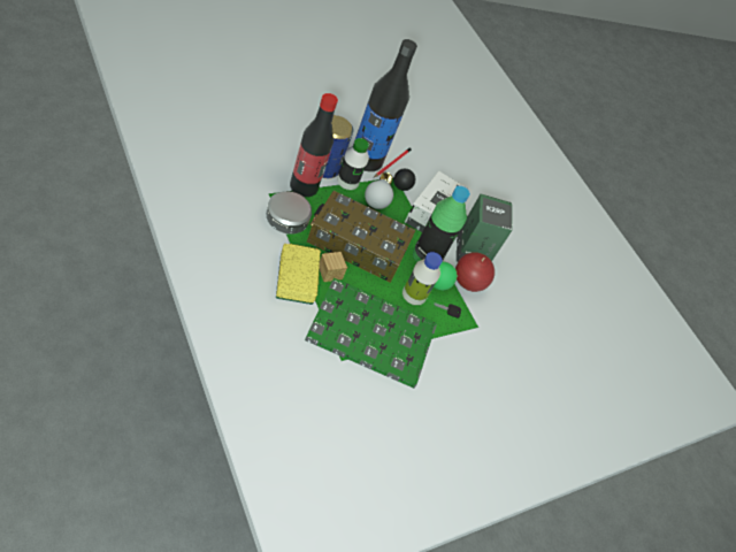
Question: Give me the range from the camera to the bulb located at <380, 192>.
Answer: 1.5 m.

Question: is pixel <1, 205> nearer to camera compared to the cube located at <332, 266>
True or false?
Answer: False.

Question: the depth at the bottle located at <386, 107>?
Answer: 1.4 m.

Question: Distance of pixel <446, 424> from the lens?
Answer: 1.2 m.

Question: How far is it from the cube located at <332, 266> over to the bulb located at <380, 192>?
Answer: 0.2 m.

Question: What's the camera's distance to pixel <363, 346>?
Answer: 1.3 m.

